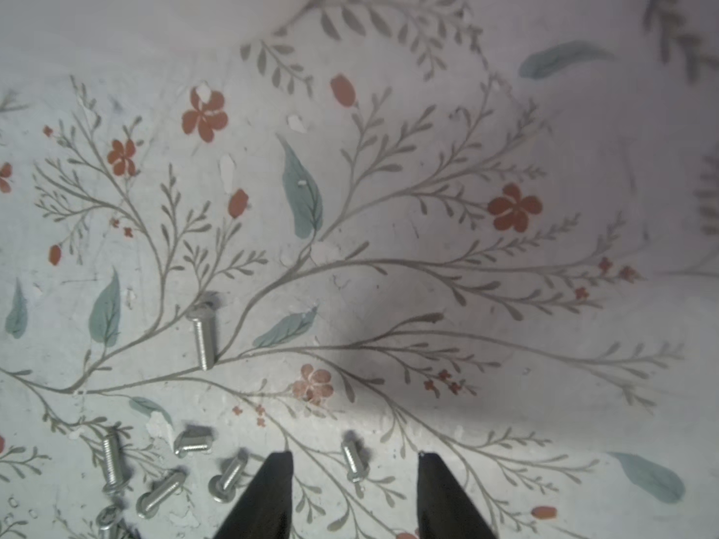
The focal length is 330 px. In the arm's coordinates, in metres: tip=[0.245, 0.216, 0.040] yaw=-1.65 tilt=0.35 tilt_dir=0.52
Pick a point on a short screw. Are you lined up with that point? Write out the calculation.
Short screw: at (351, 454)
Where the gripper would land: (369, 417)
Error right in the image ~ -0.006 m
Error up in the image ~ -0.013 m
Image right, in the arm's axes = (cos(yaw), sin(yaw)) = (cos(-1.65), sin(-1.65)) = (-0.079, -0.997)
Image up, in the arm's axes = (-sin(yaw), cos(yaw)) = (0.997, -0.079)
Move = error right * image right + error up * image up = -0.006 * (-0.079, -0.997) + (-0.013) * (0.997, -0.079) = (-0.012, 0.007) m
New position = tip + move = (0.245, 0.216) + (-0.012, 0.007) = (0.233, 0.223) m
Length of the move = sqrt((-0.012)**2 + 0.007**2) = 0.014 m
Lined up (within 0.02 m)? 0.014 < 0.02, so yes
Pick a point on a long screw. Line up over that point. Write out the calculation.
Long screw: at (114, 474)
Where the gripper would land: (369, 417)
Error right in the image ~ -0.112 m
Error up in the image ~ -0.035 m
Image right, in the arm's axes = (cos(yaw), sin(yaw)) = (cos(-1.65), sin(-1.65)) = (-0.079, -0.997)
Image up, in the arm's axes = (-sin(yaw), cos(yaw)) = (0.997, -0.079)
Move = error right * image right + error up * image up = -0.112 * (-0.079, -0.997) + (-0.035) * (0.997, -0.079) = (-0.026, 0.114) m
New position = tip + move = (0.245, 0.216) + (-0.026, 0.114) = (0.219, 0.330) m
Length of the move = sqrt((-0.026)**2 + 0.114**2) = 0.117 m
Lined up already (within 0.02 m)? 0.117 >= 0.02, so no
